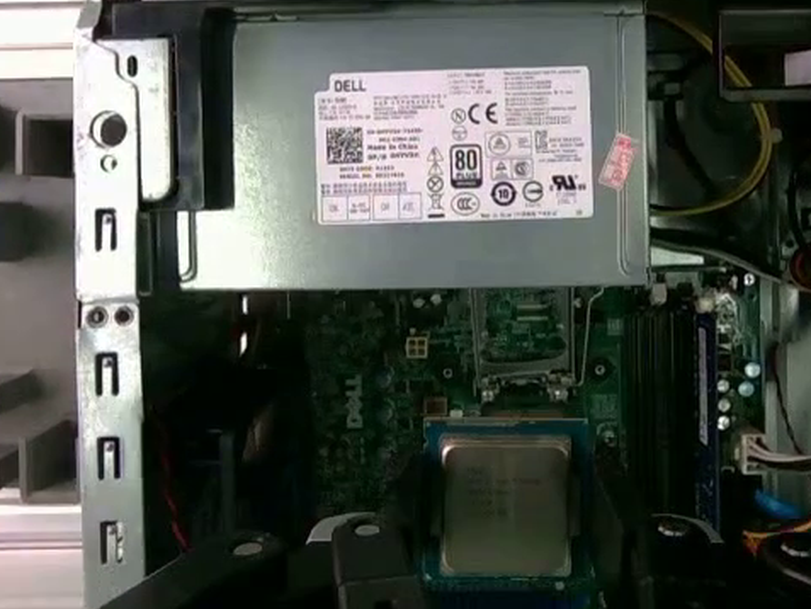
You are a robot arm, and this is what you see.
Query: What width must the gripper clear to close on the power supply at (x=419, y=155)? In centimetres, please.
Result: about 7.9 centimetres
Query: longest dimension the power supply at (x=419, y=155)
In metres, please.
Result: about 0.115 metres
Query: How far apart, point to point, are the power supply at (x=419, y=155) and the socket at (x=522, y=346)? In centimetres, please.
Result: about 16.9 centimetres
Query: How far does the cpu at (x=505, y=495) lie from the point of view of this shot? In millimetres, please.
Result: about 149 millimetres
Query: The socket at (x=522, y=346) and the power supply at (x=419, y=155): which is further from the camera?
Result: the socket
